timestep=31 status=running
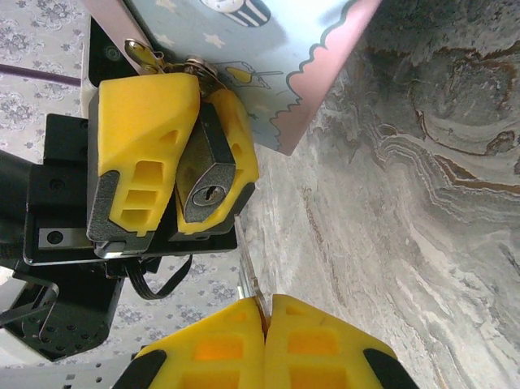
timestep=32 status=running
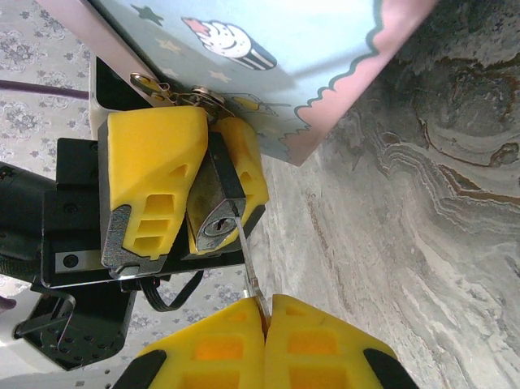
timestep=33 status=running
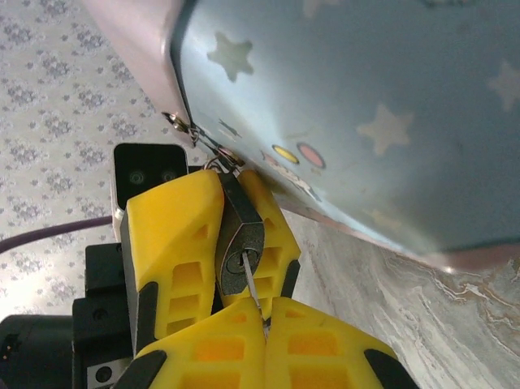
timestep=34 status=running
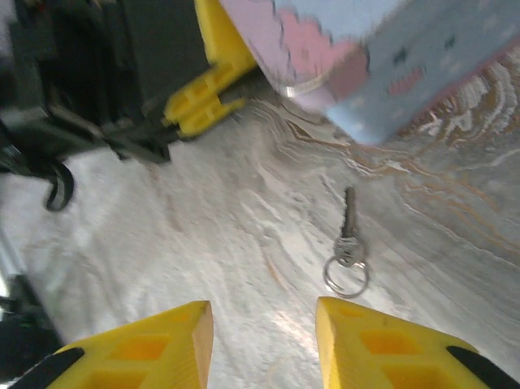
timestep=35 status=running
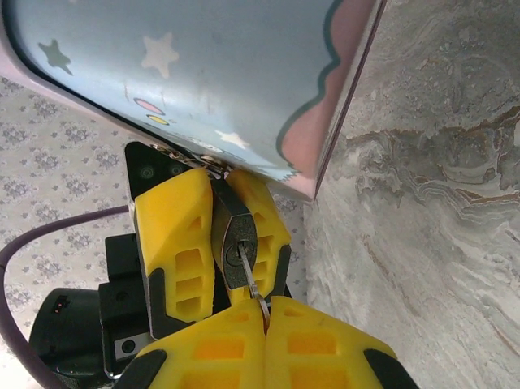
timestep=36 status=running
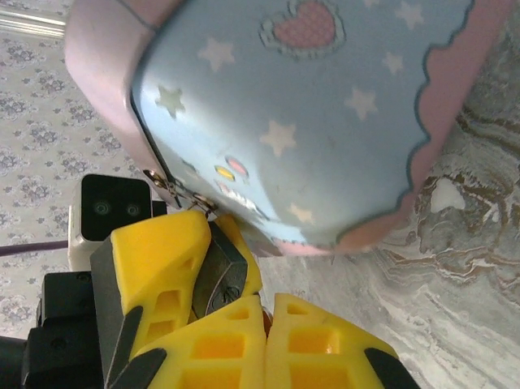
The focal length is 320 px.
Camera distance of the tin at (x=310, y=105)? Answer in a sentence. Relative to the camera, the tin at (x=310, y=105) sits at a depth of 2.6 inches.
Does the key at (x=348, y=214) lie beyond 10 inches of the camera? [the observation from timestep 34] No
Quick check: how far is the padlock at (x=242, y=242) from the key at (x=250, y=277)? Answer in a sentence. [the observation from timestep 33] Between the padlock at (x=242, y=242) and the key at (x=250, y=277), the distance is 0.5 inches.
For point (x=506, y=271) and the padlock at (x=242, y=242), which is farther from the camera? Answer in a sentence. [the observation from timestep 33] Comparing how far point (x=506, y=271) and the padlock at (x=242, y=242) are from the camera, the farther is point (x=506, y=271).
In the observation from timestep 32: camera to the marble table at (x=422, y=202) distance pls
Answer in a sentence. From the lens, the marble table at (x=422, y=202) is about 5.3 inches away.
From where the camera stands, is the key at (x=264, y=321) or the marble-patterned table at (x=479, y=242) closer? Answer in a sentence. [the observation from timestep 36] Looking at the key at (x=264, y=321) and the marble-patterned table at (x=479, y=242), the camera sits closer to the key.
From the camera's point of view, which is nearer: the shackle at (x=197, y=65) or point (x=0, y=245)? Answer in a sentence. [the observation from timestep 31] Measured from the camera, the closer of the shackle at (x=197, y=65) and point (x=0, y=245) is the shackle at (x=197, y=65).
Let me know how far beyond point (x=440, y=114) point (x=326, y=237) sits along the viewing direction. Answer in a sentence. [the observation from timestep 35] Point (x=326, y=237) sits deeper in the scene than point (x=440, y=114), by 11.4 inches.
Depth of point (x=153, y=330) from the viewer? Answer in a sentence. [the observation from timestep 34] Point (x=153, y=330) sits 2.8 inches from the camera.
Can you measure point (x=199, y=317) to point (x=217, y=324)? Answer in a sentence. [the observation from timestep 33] In the real scene, point (x=199, y=317) and point (x=217, y=324) are separated by 1.5 inches, point to point.
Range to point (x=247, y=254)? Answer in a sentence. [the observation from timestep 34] The depth of point (x=247, y=254) is 7.6 inches.
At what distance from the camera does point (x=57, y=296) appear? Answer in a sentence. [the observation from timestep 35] Looking through the camera, point (x=57, y=296) is about 8.5 inches away.
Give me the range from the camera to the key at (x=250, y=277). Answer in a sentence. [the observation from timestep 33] The depth of the key at (x=250, y=277) is 4.0 inches.
